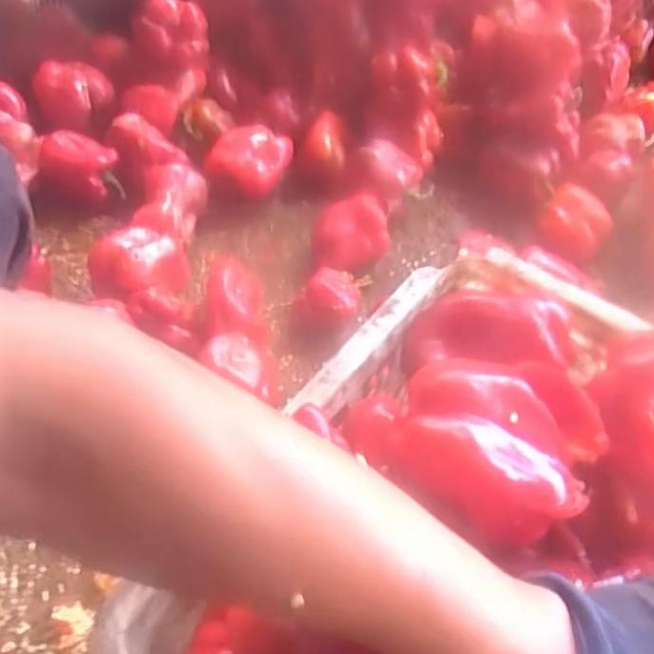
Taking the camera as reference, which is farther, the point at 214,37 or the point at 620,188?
the point at 214,37

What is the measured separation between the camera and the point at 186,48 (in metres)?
1.077

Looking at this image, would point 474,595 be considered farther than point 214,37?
No

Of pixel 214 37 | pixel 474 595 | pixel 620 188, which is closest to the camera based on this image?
pixel 474 595

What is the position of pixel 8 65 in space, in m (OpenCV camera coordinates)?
(-0.449, -0.376, 1.059)

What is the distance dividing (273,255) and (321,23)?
0.468m

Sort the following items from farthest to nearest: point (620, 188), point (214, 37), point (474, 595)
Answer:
point (214, 37) → point (620, 188) → point (474, 595)

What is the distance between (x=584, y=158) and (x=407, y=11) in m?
0.412

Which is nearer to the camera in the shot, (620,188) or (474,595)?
(474,595)

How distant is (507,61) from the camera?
997 millimetres

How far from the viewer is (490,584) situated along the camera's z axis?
30.1 centimetres

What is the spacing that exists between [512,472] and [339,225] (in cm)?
54.6

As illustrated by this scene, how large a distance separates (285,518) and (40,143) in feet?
2.906

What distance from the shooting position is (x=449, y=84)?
1056mm

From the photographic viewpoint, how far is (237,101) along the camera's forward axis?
1107 mm

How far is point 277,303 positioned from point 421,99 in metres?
0.343

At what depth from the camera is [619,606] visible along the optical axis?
12.15 inches

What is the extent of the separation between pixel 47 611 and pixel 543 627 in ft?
1.510

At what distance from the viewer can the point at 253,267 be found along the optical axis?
0.868 metres

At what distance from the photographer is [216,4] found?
4.077 feet

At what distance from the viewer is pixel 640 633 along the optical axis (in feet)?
0.970

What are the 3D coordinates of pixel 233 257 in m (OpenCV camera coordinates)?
(-0.111, -0.086, 0.875)

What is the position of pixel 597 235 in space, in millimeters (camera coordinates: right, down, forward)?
(344, -116, 812)
